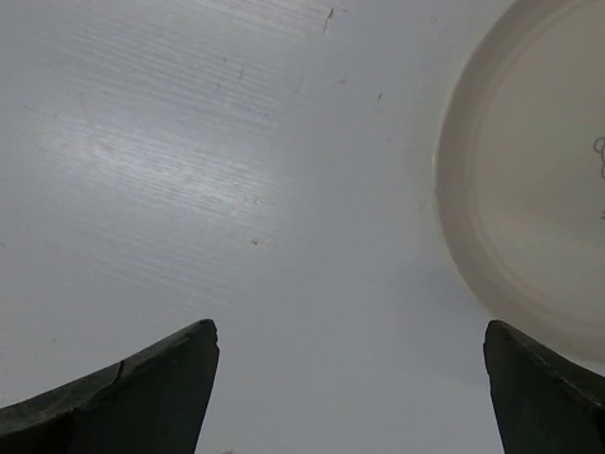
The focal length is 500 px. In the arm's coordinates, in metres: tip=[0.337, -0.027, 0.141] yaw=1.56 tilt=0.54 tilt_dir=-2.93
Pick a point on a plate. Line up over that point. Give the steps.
Plate: pixel (600, 150)
Going straight down, the gripper lands at: (390, 222)
Error right in the picture ≈ 0.103 m
Error up in the picture ≈ 0.039 m
Picture right, in the arm's axes = (cos(yaw), sin(yaw)) = (cos(1.56), sin(1.56)) = (0.011, 1.000)
Picture up, in the arm's axes = (-sin(yaw), cos(yaw)) = (-1.000, 0.011)
Move = error right × picture right + error up × picture up = 0.103 × (0.011, 1.000) + 0.039 × (-1.000, 0.011) = (-0.038, 0.103) m
Target = tip + move = (0.337, -0.027) + (-0.038, 0.103) = (0.299, 0.076) m
Distance to move = √((-0.038)² + 0.103²) = 0.110 m
Lined up to begin with (within 0.02 m)? 0.110 ≥ 0.02, so no
